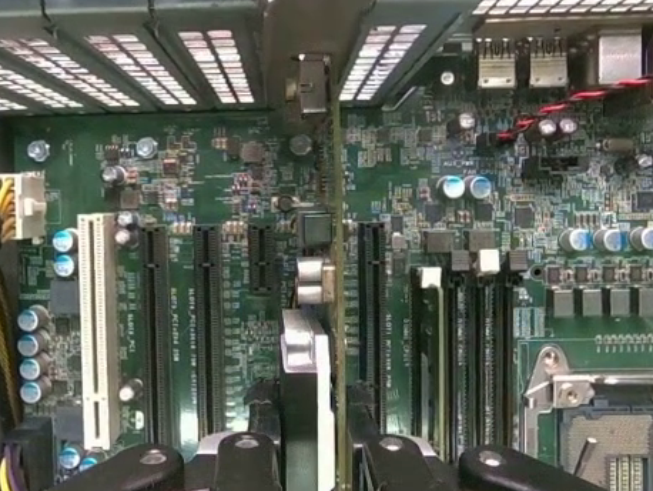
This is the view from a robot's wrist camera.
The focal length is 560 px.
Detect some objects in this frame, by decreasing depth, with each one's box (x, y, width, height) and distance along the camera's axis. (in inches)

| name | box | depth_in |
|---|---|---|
| black PCI express slot | [140, 226, 38, 219] | 8.4 |
| cylindrical capacitor | [20, 377, 31, 27] | 8.2 |
| cylindrical capacitor | [19, 353, 32, 28] | 8.2 |
| cylindrical capacitor | [17, 304, 33, 29] | 8.2 |
| cylindrical capacitor | [17, 330, 33, 27] | 8.2 |
| black PCI express slot | [358, 223, 33, 208] | 8.2 |
| cylindrical capacitor | [51, 228, 26, 26] | 8.2 |
| black PCI express slot | [194, 226, 31, 212] | 8.1 |
| cylindrical capacitor | [436, 176, 30, 24] | 8.0 |
| white PCI slot | [77, 214, 44, 236] | 8.0 |
| cylindrical capacitor | [559, 228, 31, 25] | 7.9 |
| cylindrical capacitor | [593, 228, 30, 25] | 7.9 |

